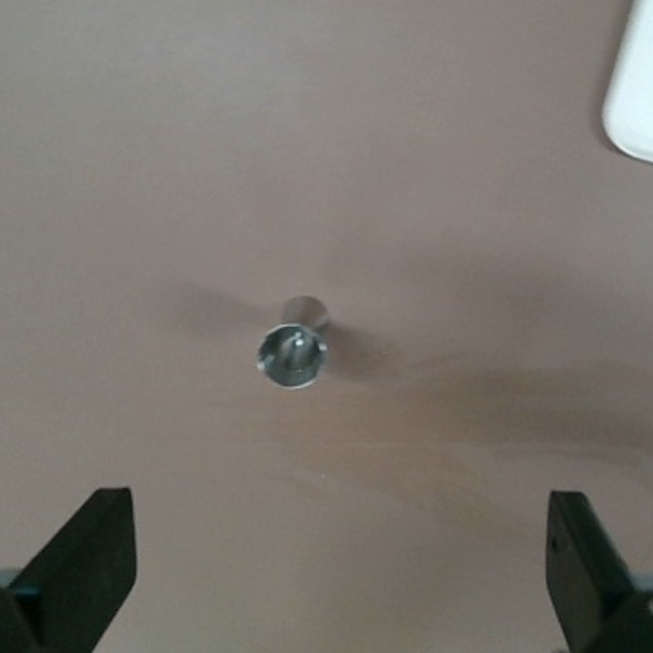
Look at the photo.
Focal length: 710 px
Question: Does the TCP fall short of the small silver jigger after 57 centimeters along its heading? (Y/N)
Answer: N

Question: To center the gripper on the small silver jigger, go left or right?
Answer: left

